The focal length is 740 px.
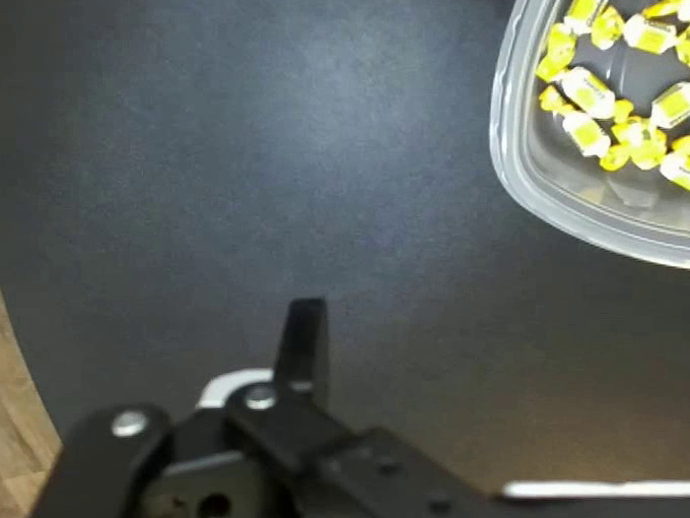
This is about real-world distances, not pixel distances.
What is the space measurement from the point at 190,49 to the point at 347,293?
163 millimetres

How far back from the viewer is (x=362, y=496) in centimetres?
8.7

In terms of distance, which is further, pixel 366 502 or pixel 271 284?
pixel 271 284

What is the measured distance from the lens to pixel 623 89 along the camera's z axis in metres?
0.381

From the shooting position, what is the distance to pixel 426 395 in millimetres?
468

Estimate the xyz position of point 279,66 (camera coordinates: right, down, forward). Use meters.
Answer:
(-0.035, -0.104, 0.404)

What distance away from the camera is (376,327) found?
455 mm

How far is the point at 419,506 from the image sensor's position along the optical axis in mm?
85

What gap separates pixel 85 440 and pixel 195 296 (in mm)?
366

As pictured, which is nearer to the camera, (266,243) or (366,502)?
(366,502)

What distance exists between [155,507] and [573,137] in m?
0.339

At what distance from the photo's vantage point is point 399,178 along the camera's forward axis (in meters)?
0.416

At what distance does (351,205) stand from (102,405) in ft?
0.753

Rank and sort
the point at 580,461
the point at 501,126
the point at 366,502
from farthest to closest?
the point at 580,461
the point at 501,126
the point at 366,502

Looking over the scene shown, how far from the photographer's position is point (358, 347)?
0.463m

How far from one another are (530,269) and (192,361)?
22.3cm

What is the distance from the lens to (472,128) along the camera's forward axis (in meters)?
0.399

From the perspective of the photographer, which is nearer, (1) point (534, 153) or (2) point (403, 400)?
(1) point (534, 153)

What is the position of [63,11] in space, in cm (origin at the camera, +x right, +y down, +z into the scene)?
(-15.2, -13.4, 41.5)

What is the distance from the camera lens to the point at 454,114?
398mm

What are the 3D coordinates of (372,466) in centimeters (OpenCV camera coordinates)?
(0.4, 2.6, 9.2)

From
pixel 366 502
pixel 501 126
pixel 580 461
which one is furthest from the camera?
pixel 580 461

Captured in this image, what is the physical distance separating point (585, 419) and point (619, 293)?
0.290 ft
